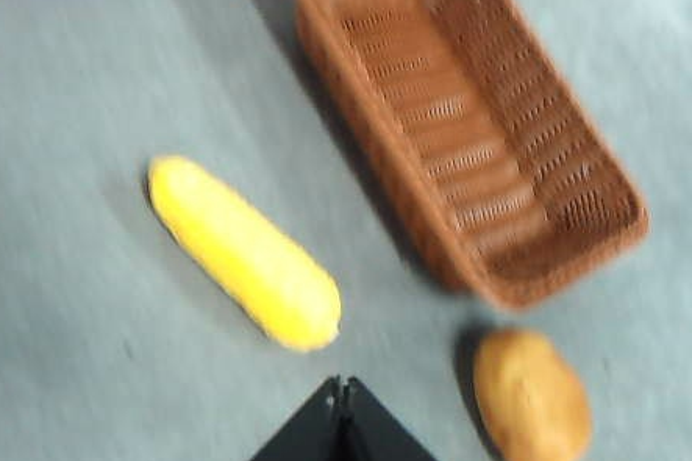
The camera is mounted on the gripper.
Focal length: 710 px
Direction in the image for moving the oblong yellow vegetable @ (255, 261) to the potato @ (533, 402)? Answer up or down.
Down
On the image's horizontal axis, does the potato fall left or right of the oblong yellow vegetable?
Right
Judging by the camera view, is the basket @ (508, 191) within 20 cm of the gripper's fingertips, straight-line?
No
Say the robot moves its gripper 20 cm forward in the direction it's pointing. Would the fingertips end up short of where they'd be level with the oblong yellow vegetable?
Yes
